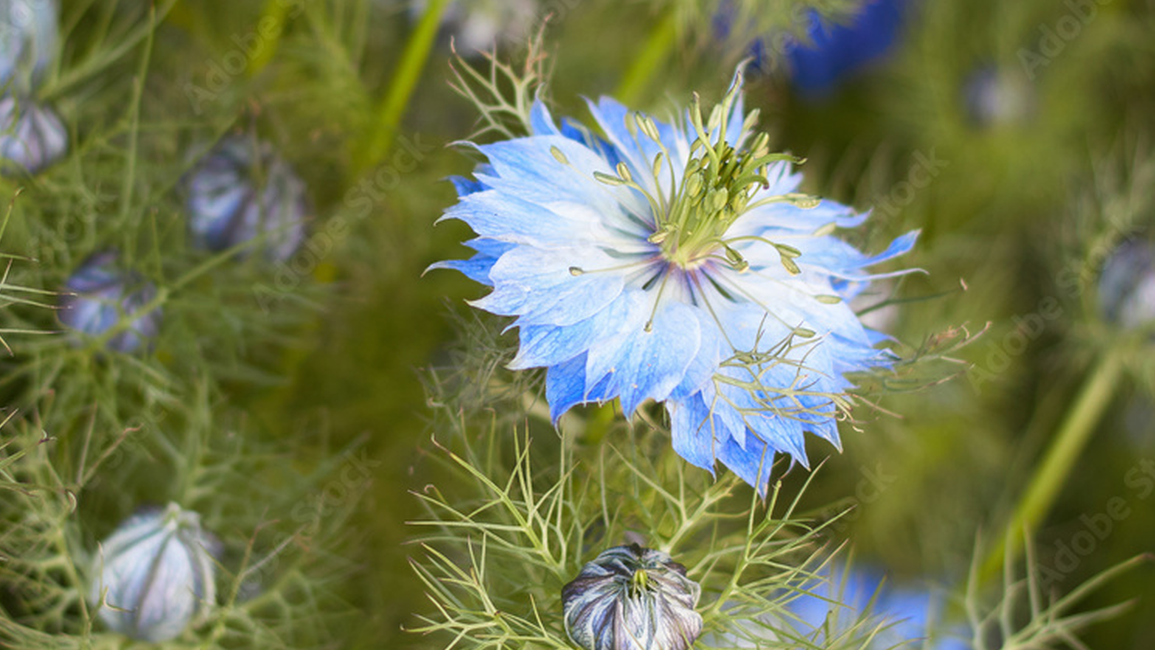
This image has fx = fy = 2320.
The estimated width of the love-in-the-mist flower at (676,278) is 3.8 cm.
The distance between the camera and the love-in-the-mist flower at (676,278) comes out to 20.1 cm.
